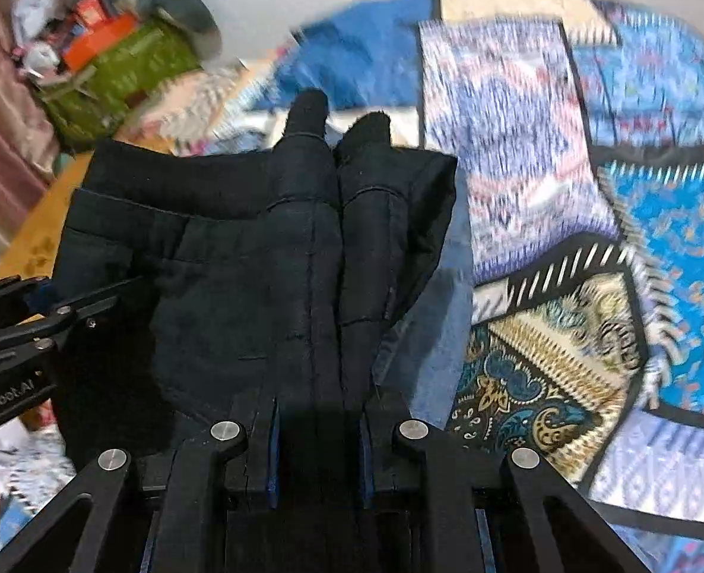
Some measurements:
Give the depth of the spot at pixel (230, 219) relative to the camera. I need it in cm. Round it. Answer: About 18 cm.
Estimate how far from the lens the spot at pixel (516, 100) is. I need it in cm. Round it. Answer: About 30 cm.
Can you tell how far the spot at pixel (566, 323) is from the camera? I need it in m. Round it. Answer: About 0.16 m.
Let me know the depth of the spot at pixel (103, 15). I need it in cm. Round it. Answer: About 76 cm.
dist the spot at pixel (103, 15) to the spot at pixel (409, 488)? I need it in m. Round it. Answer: About 1.45 m.
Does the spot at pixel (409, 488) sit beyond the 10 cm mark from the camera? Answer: No.
